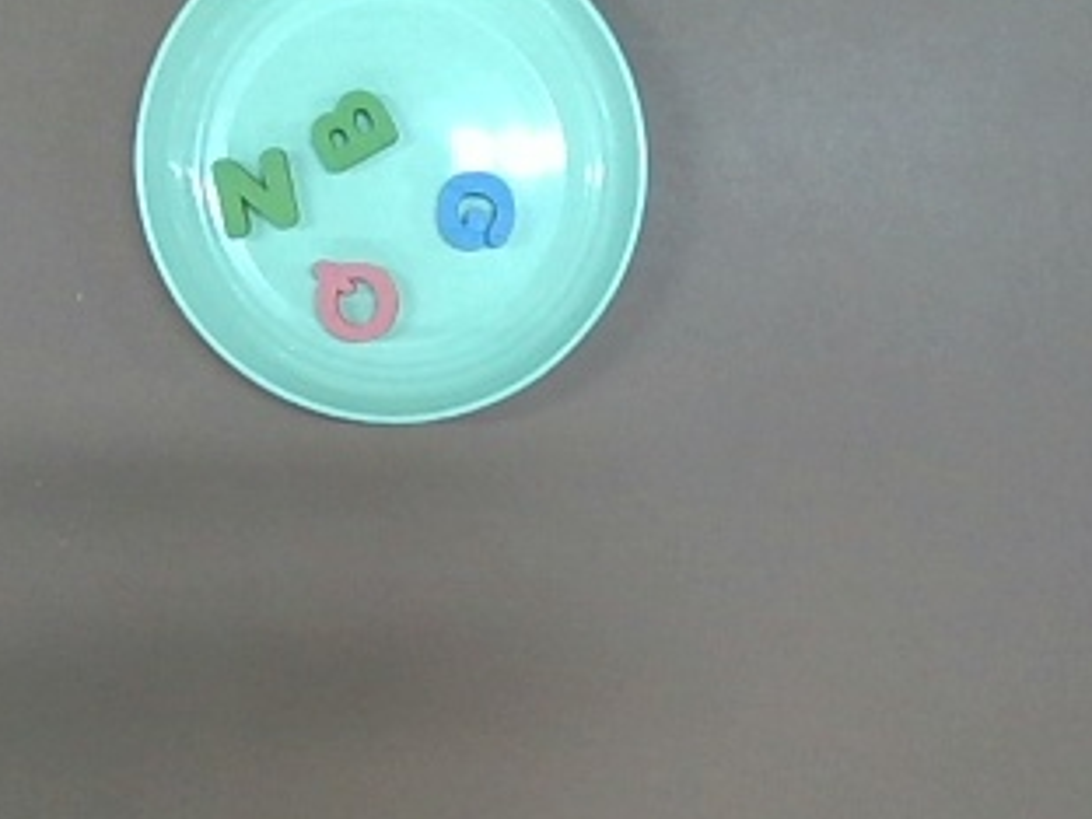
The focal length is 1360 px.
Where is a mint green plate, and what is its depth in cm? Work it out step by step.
Location: (390, 281)
Endpoints: (138, 162), (645, 162)
Span in the image = 645 − 138 = 507 px
Physical span ≈ 19.7 cm
Depth = focal length × physical span ÷ span in the image = 1360 × 19.7 ÷ 507 = 52.8 cm
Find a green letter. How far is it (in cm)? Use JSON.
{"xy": [243, 194], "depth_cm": 54.1}
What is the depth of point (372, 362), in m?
0.55
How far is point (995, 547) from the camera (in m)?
0.57
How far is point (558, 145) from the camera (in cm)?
54.1
